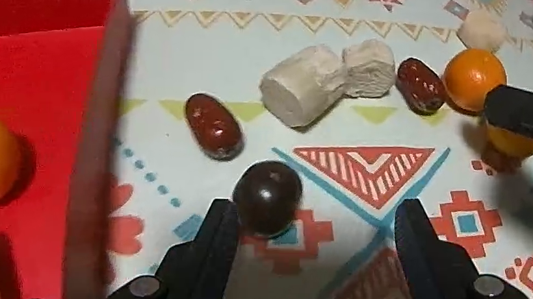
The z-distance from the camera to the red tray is eighteen centimetres.
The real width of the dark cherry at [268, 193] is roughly two centimetres.
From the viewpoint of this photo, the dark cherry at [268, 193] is thirteen centimetres away.
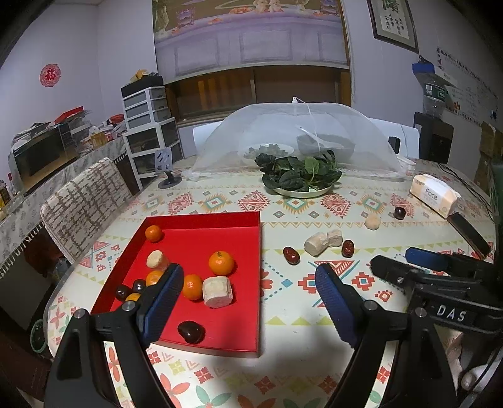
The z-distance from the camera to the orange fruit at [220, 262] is twenty-six centimetres.
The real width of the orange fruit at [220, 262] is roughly four centimetres.
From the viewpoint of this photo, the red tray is thirty-four centimetres away.
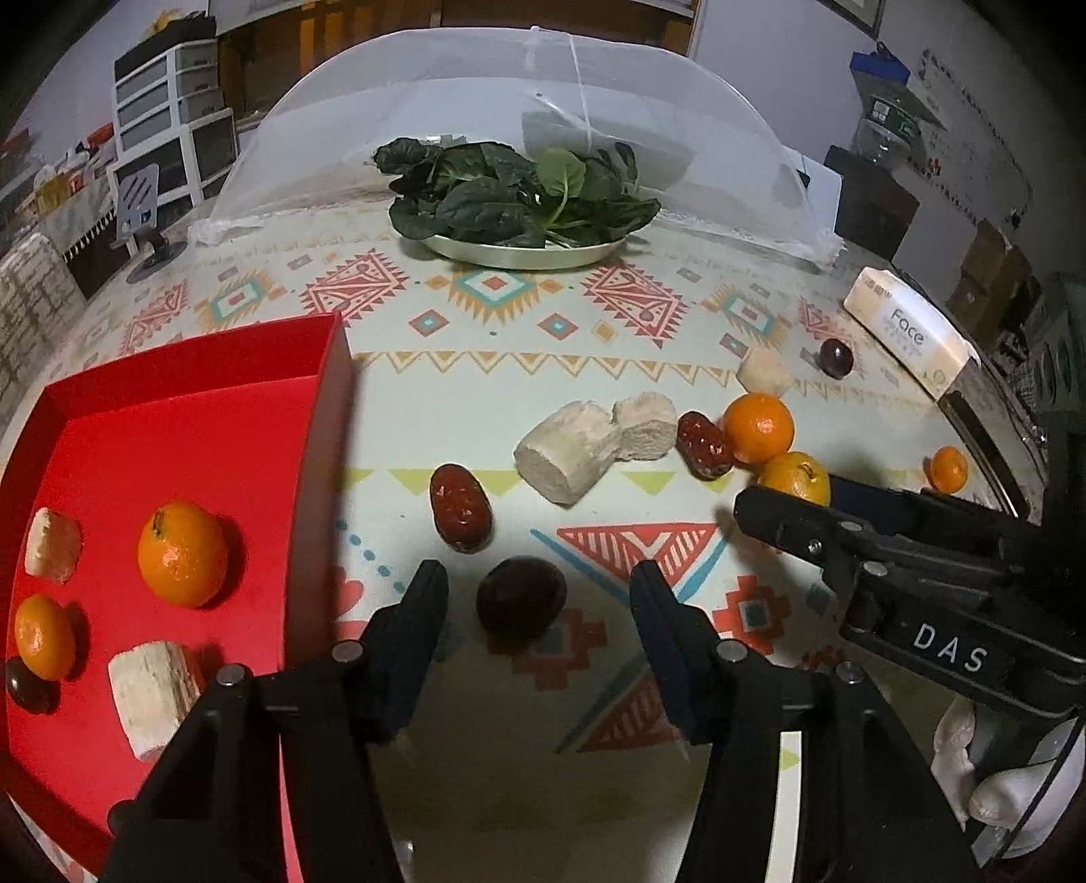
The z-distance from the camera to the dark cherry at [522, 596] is eleven centimetres.
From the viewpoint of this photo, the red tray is sixteen centimetres away.
